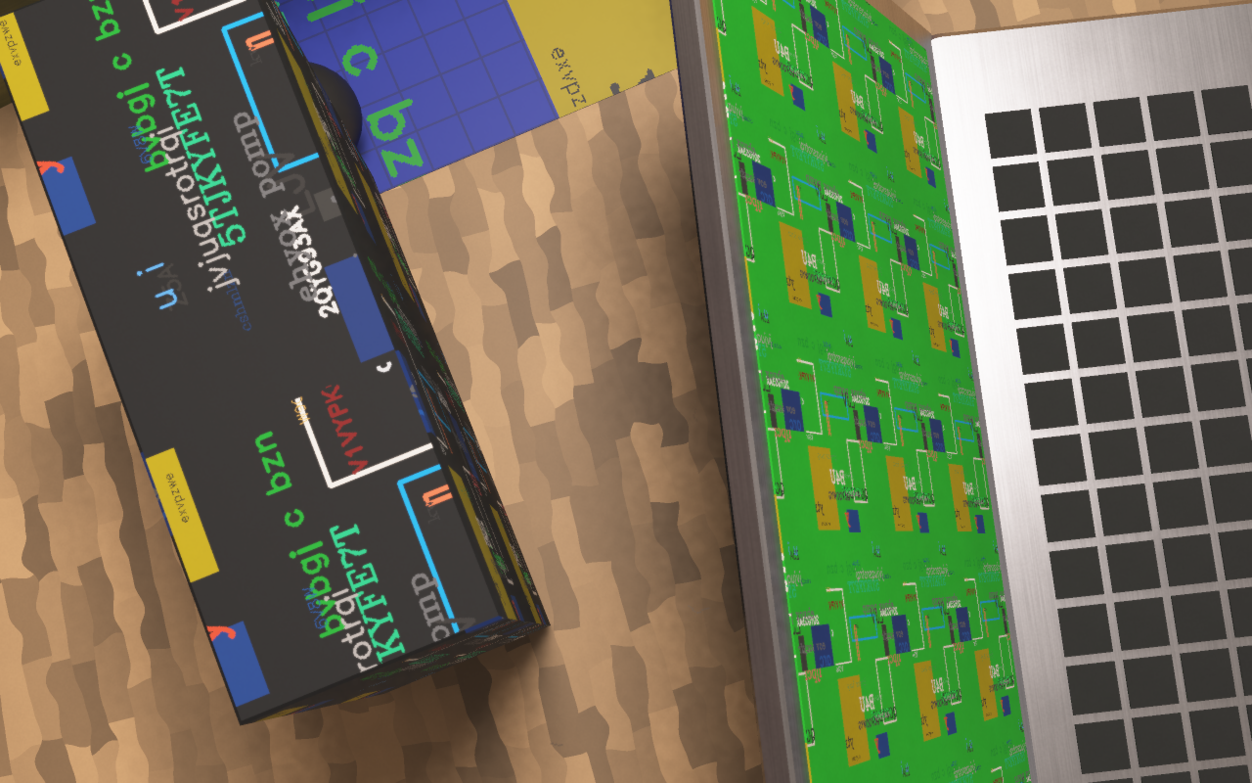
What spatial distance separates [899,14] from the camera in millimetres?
557

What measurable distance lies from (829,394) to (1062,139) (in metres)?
0.194

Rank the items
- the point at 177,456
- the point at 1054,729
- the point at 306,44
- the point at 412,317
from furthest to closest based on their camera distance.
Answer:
the point at 306,44
the point at 1054,729
the point at 412,317
the point at 177,456

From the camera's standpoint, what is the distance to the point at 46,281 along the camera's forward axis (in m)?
0.588

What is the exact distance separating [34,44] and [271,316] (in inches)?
3.28

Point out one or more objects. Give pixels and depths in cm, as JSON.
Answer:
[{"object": "box", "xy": [266, 349], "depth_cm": 36.8}]

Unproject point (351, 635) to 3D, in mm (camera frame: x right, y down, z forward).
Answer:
(-59, 52, 359)

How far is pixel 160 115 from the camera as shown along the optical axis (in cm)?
37.6

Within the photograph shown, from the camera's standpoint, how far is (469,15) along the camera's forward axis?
60.1 centimetres

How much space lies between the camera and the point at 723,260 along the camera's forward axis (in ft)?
1.300

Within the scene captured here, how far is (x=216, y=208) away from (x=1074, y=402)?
314 mm

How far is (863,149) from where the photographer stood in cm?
49.7

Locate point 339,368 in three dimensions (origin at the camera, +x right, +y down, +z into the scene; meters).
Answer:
(-0.063, -0.005, 0.368)

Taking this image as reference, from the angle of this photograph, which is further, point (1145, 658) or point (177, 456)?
point (1145, 658)

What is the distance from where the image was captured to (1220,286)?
0.573 metres

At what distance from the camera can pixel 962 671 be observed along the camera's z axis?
1.633ft

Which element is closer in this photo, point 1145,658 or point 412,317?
point 412,317

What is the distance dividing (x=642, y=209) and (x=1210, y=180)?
19.6 cm
